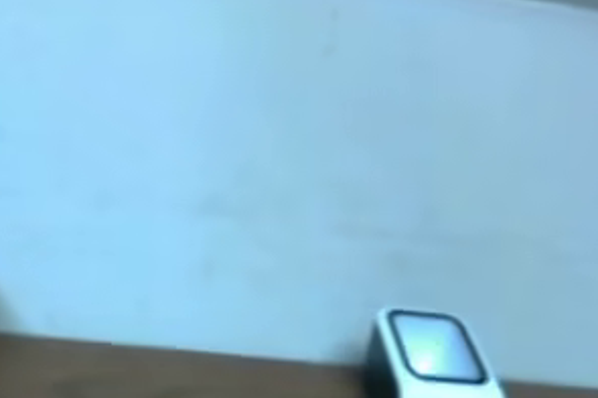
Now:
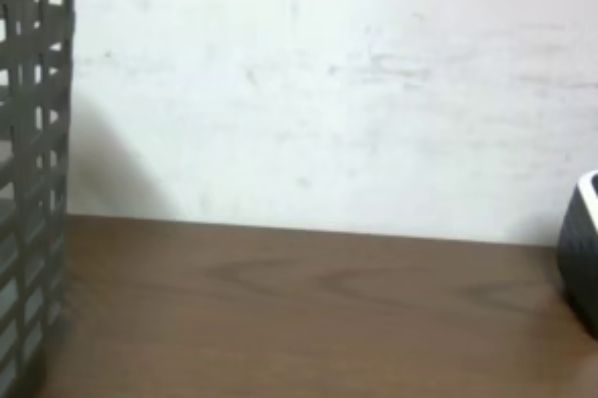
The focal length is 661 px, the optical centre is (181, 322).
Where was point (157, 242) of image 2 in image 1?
[0, 356]
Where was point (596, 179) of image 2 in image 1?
[390, 315]
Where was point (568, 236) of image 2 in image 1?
[371, 361]
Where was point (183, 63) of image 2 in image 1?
[32, 190]
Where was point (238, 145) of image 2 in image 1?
[83, 266]
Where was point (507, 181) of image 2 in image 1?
[322, 309]
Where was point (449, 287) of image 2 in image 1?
out of view
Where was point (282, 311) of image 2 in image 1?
out of view
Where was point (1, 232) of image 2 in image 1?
out of view
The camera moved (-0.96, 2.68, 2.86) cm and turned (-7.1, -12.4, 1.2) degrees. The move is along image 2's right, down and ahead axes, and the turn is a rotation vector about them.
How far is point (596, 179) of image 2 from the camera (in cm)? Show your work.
In image 1: (390, 315)
Lens distortion: too large to triangulate
Estimated depth ~ 47.5 cm
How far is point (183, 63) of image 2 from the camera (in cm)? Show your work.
In image 1: (32, 190)
Lens distortion: small
Corrected for the turn = (32, 190) rotated by (7.1, 12.4, -1.2) degrees = (172, 108)
Parallax in y = 108 - 63 = 45 px
Pixels from centre = 108 - 322 = -214 px
Depth = (focal length * move down - pixels from centre * move ahead) / parallax = (661 * 2.68 - (-214) * 2.86) / 45 = (1771.48 - (-612.04)) / 45 = 2383.52 / 45 = 53.0 cm
